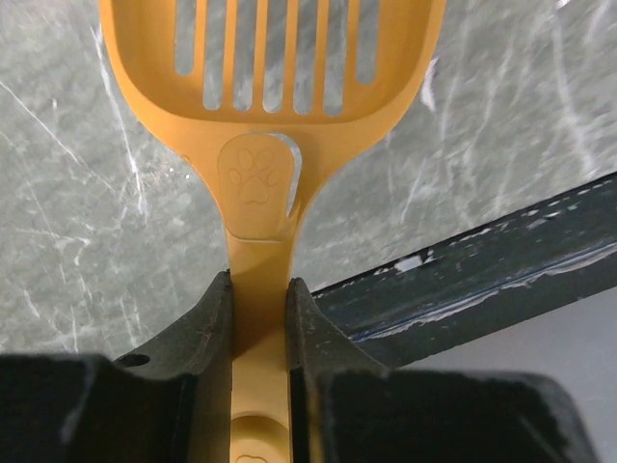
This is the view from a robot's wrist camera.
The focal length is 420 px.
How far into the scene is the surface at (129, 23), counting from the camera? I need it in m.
I'd say 0.125 metres.
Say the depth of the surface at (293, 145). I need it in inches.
4.9 inches, roughly.
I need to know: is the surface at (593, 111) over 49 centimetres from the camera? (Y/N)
N
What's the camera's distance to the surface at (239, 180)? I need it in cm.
I'd estimate 11.3 centimetres.
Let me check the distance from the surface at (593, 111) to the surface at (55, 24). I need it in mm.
That's roughly 330 millimetres.
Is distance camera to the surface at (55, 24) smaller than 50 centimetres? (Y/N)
Y
